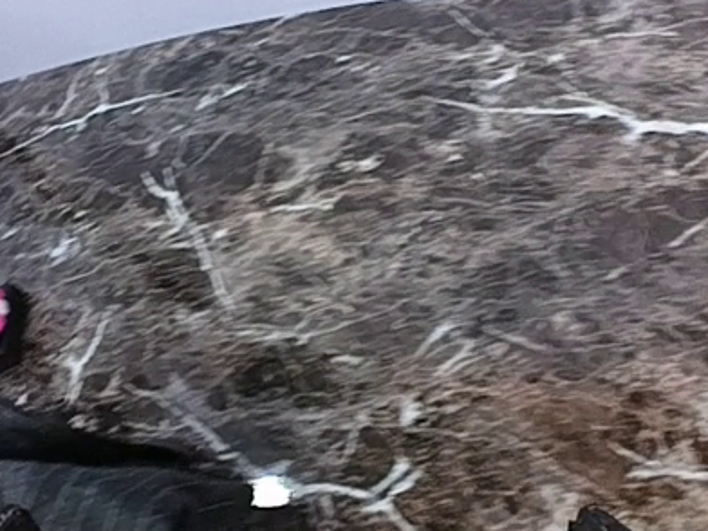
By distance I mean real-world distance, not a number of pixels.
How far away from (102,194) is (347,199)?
0.228 m

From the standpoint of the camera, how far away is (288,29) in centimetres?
49.6

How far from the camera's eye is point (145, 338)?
0.388 meters

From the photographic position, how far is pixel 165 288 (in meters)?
0.403

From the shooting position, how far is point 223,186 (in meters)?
0.429

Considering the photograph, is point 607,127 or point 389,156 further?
point 389,156

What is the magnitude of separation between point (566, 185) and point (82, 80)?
1.667 feet

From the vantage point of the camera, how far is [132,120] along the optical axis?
1.697 feet

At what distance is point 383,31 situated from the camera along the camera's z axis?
1.477ft

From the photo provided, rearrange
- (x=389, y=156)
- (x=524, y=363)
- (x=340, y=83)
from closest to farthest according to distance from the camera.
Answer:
(x=524, y=363) < (x=389, y=156) < (x=340, y=83)

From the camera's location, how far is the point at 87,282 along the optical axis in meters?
0.435

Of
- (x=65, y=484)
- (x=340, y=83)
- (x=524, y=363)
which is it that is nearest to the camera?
(x=65, y=484)

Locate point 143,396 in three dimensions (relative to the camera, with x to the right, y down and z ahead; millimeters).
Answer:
(-130, 83, 365)

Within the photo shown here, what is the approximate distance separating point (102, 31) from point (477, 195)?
45.3cm

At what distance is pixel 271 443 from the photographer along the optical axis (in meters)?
0.321

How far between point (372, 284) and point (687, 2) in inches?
11.48

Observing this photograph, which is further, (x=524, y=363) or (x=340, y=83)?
(x=340, y=83)

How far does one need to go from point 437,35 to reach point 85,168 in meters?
0.322

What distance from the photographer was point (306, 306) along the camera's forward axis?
1.168 ft

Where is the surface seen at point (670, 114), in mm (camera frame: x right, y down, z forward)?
(189, -86, 326)

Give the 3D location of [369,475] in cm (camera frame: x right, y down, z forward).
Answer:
(0.9, 10.4, 29.4)

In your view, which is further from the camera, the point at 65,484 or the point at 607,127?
the point at 607,127

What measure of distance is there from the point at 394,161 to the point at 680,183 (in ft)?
0.572
